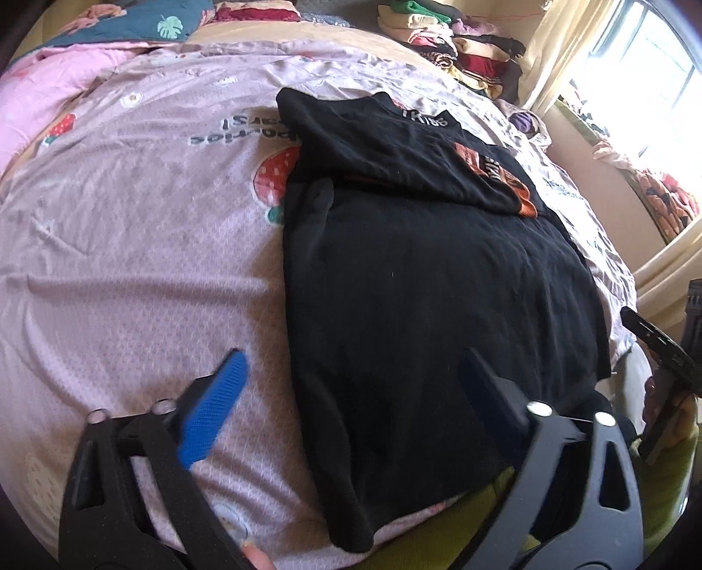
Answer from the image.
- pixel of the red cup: not visible
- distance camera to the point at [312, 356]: 135 millimeters
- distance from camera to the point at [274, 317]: 147 millimeters
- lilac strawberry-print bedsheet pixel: [132, 246]
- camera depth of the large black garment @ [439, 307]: 176 millimeters
